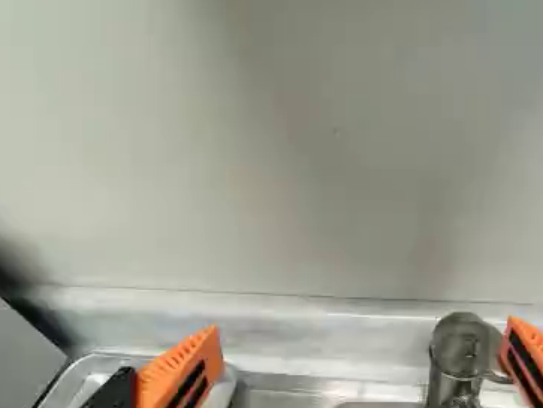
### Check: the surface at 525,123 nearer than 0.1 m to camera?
No

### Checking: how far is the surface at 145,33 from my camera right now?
I'd estimate 0.293 m.

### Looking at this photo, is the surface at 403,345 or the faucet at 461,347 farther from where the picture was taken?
The more distant is the surface at 403,345.

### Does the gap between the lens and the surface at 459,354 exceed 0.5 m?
No

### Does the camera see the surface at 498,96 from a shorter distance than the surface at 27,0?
Yes

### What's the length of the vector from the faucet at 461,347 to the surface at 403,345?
Straight line: 0.171 m.

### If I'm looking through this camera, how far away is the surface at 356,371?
0.418 m or so.

